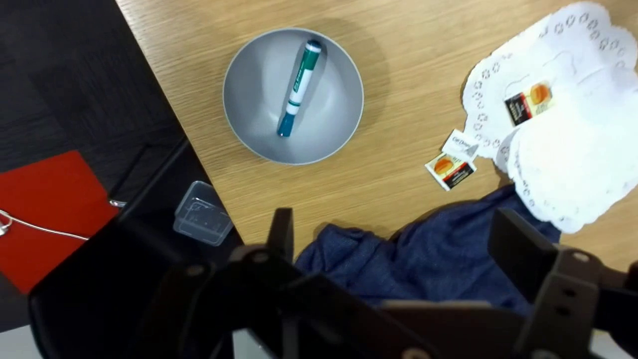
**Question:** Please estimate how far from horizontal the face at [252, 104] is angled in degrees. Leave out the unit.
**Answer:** 54

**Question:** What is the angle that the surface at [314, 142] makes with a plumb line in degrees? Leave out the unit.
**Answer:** 23

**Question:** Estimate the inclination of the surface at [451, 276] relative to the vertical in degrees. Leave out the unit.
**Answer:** 38

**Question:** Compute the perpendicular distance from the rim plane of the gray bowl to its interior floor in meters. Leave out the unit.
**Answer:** 0.060

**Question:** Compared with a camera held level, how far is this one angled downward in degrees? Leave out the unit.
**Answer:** 61

